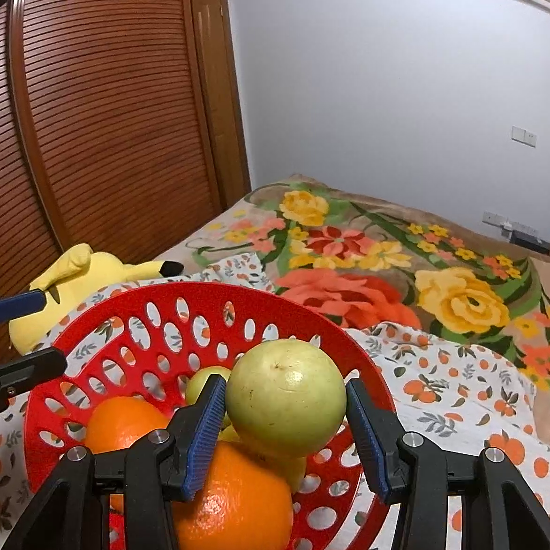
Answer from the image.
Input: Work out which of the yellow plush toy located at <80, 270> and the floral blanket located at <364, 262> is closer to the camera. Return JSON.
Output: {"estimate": "yellow plush toy"}
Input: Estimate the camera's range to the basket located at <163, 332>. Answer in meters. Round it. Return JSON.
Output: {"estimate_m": 0.24}
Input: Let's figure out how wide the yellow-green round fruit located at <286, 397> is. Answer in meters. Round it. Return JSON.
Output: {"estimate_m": 0.05}
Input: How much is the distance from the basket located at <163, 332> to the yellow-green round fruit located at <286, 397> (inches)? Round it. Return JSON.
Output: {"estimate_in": 7}
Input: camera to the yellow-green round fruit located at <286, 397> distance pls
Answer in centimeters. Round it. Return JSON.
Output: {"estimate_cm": 10}
